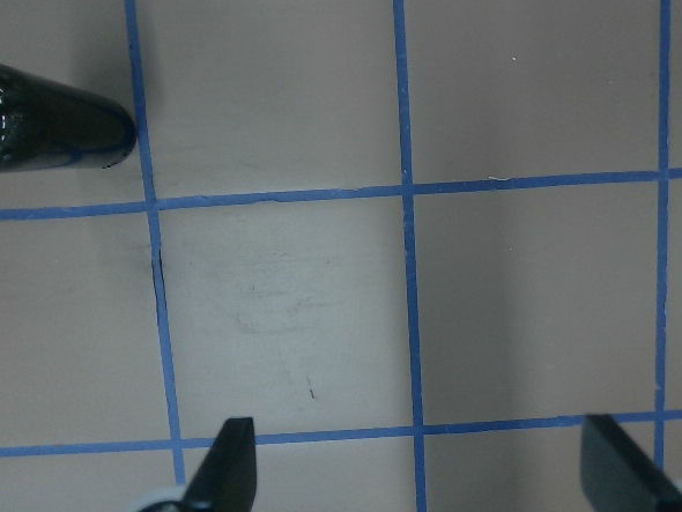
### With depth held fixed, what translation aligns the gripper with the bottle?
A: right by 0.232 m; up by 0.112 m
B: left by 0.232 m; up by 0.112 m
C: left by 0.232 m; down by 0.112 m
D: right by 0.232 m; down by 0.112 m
B

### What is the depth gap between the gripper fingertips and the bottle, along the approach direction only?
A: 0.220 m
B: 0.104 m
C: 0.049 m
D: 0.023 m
A

